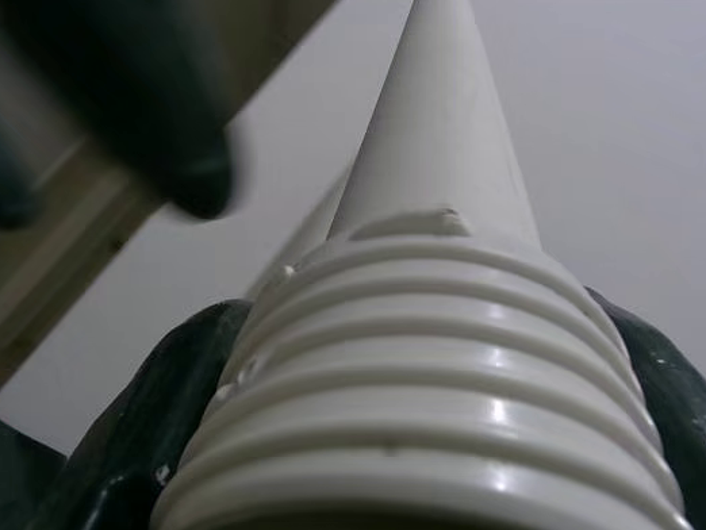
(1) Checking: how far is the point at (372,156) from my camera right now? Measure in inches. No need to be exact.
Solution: 4
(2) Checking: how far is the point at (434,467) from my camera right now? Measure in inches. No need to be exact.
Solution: 2
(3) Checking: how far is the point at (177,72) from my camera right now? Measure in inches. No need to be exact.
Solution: 3
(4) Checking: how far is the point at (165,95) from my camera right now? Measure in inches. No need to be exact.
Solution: 3
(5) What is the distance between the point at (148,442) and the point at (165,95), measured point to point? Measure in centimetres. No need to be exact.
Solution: 5
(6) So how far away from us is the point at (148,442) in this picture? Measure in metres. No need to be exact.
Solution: 0.06
